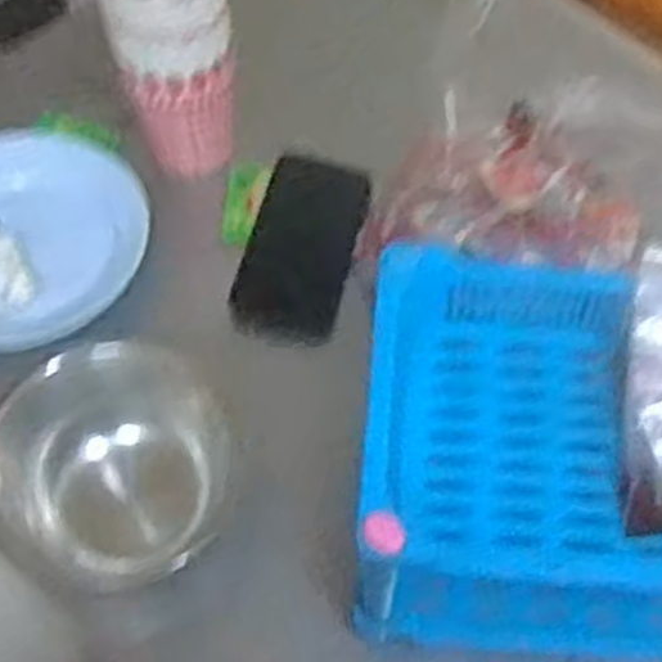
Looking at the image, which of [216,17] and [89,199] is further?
[89,199]

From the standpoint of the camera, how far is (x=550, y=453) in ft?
1.994

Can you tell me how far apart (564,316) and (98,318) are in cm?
38.7

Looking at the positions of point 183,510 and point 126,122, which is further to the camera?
point 126,122

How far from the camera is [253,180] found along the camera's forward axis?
88.6 centimetres

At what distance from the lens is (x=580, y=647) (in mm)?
679

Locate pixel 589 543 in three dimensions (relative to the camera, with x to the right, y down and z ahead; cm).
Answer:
(15.4, 12.6, 58.9)

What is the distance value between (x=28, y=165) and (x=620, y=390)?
1.711 feet

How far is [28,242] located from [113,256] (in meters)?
0.065

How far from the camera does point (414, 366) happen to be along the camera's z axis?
612 millimetres

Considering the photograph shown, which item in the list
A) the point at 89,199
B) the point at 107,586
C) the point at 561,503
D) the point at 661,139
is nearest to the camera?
the point at 561,503

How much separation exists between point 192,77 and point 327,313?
202mm

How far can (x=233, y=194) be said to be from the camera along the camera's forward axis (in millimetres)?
881

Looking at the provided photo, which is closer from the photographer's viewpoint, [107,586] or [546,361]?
[546,361]

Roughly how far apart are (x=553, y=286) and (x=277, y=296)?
269mm

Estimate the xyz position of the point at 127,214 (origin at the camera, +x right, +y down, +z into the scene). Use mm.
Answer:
(-165, -94, 864)

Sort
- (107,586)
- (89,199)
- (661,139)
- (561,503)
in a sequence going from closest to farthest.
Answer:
(561,503), (107,586), (89,199), (661,139)

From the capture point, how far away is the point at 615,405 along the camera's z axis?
60.7 centimetres

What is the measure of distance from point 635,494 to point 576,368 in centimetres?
8.5

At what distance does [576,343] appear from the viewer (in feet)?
2.016

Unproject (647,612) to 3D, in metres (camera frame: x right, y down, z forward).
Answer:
(0.217, 0.193, 0.672)

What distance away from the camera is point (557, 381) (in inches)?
24.19

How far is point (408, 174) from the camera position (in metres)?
0.786
